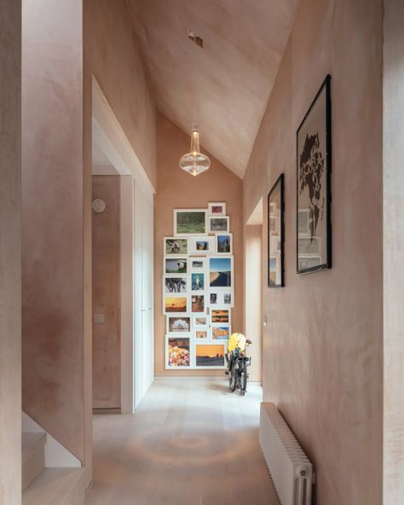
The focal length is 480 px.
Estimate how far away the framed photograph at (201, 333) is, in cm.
710.9
